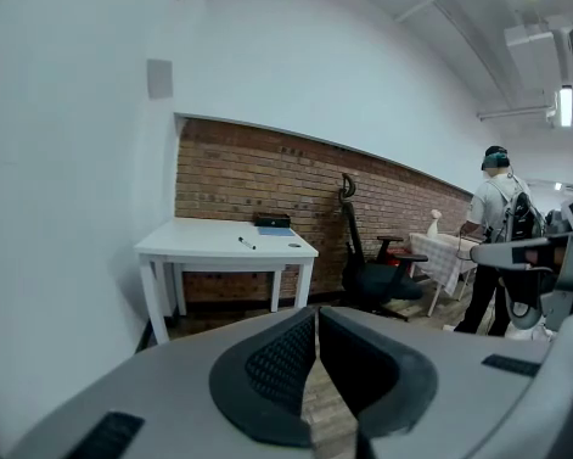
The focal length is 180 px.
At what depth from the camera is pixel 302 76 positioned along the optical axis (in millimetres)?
1050

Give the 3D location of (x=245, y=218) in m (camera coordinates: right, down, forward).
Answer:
(-0.304, -0.079, 1.347)

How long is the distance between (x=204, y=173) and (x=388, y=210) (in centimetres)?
170.4

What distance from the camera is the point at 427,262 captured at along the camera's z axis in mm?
1449

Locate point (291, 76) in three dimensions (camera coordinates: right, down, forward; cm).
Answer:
(0.3, -105.1, 103.2)

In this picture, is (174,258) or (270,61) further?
(270,61)

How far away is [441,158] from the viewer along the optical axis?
1618mm

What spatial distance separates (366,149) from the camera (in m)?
1.33

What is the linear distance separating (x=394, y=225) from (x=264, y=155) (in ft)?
4.97

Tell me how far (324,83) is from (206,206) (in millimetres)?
1236

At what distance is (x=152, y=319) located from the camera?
30.57 inches

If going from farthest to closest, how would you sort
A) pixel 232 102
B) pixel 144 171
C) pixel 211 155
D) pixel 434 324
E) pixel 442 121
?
pixel 442 121 → pixel 434 324 → pixel 211 155 → pixel 232 102 → pixel 144 171

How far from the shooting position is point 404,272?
1.03 metres

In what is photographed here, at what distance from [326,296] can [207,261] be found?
132.6 cm

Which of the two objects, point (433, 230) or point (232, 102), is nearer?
point (232, 102)

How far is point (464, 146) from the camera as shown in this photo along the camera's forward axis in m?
1.73

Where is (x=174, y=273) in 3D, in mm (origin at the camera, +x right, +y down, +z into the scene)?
(-802, 316, 1232)

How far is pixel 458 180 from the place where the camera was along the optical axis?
1.81 m

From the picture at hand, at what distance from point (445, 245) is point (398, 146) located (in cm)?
101.5

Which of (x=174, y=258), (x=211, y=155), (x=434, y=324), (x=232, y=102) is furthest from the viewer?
(x=434, y=324)

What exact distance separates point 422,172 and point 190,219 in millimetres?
2189

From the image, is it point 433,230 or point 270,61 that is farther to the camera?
point 433,230

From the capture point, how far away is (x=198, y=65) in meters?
0.86
